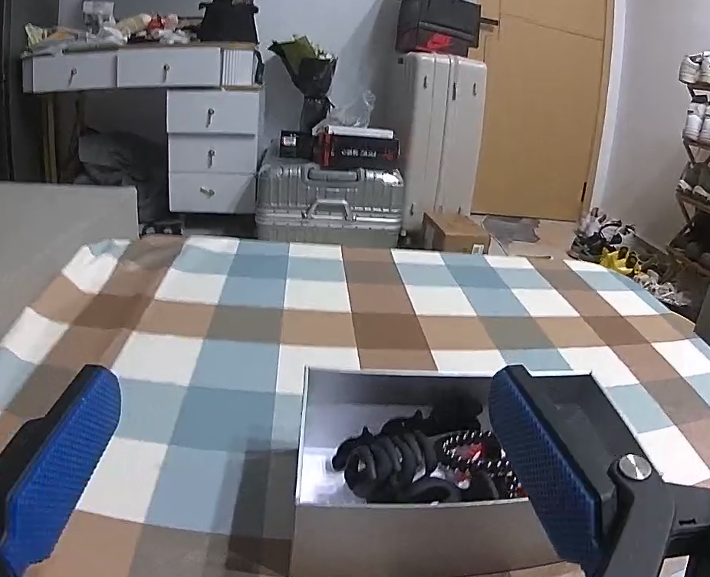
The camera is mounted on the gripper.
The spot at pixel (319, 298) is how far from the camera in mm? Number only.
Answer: 466
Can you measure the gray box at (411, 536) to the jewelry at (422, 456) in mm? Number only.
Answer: 54
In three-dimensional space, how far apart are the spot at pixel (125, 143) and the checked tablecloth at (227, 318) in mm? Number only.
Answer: 1703
